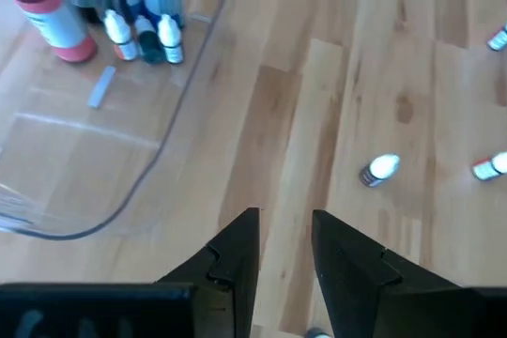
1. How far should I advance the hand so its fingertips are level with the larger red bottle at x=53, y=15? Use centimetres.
16.2 centimetres in the pointing direction.
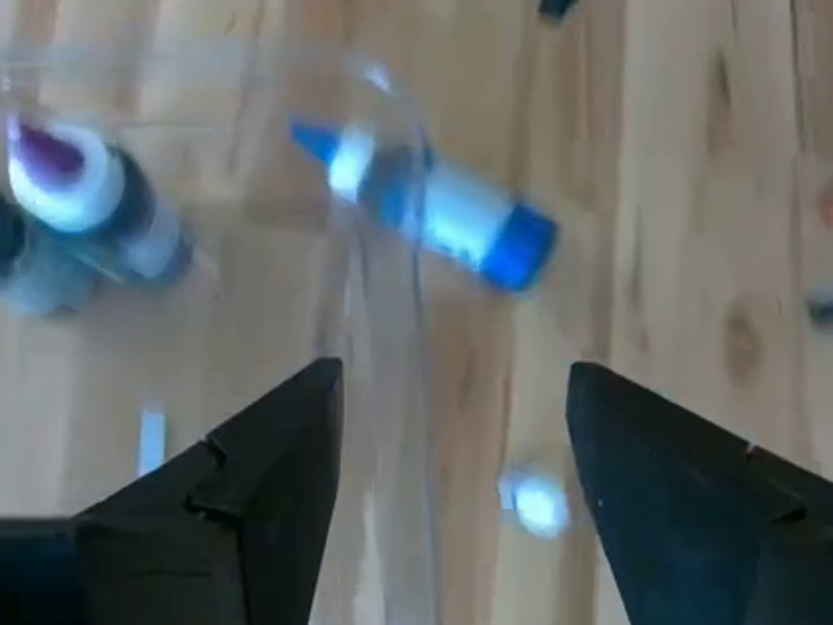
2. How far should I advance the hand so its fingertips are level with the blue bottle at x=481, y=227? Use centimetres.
15.8 centimetres in the pointing direction.
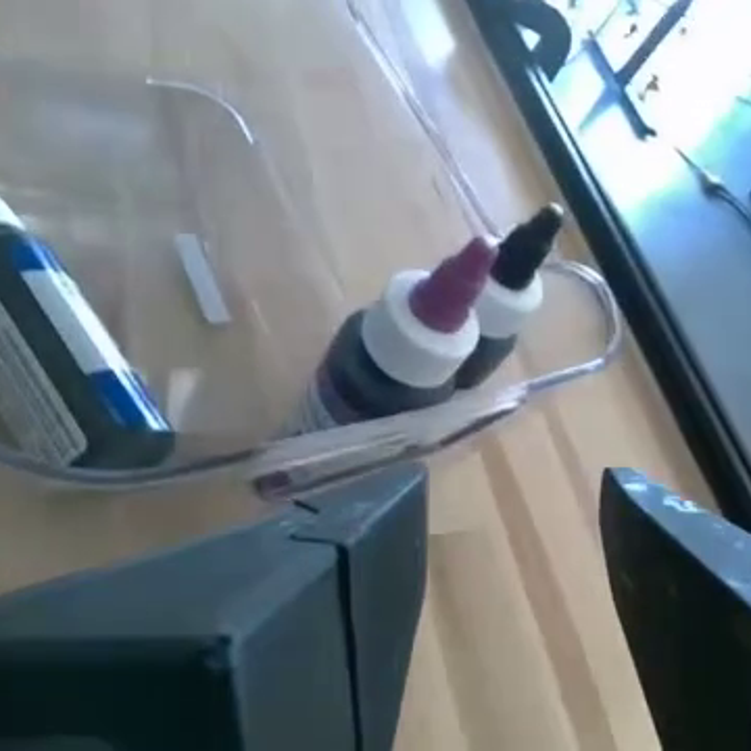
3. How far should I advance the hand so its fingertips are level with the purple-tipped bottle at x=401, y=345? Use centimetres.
6.0 centimetres in the pointing direction.
